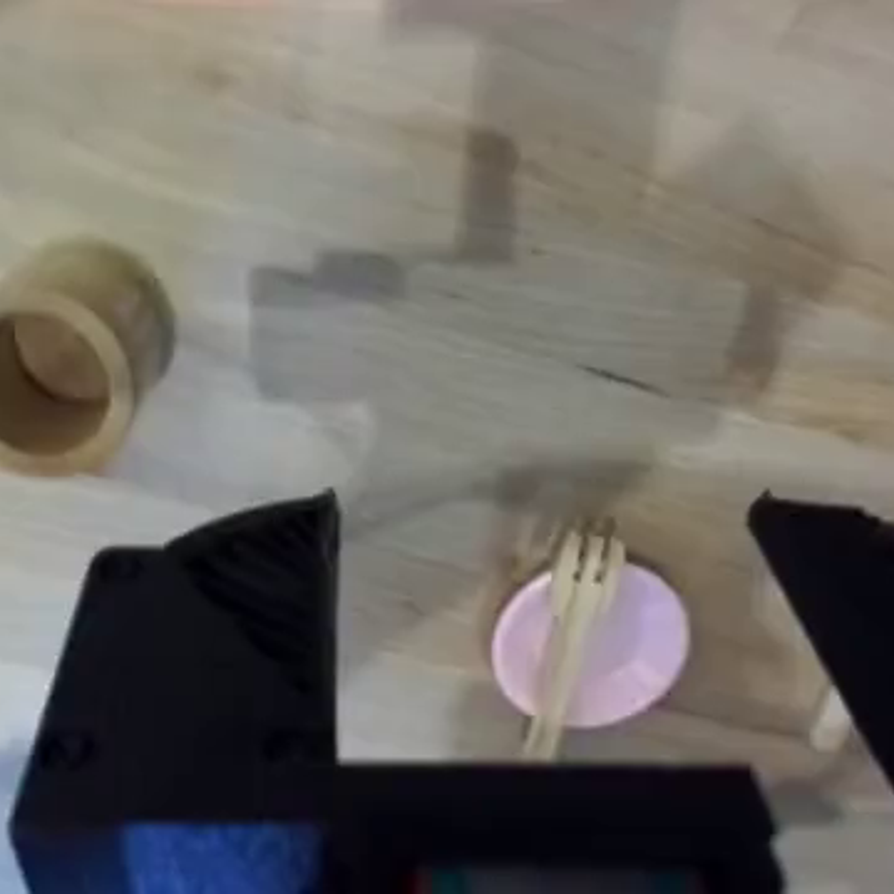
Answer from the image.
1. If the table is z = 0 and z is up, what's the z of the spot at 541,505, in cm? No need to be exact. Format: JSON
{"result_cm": 0}
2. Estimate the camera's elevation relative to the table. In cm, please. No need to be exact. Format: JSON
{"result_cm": 32}
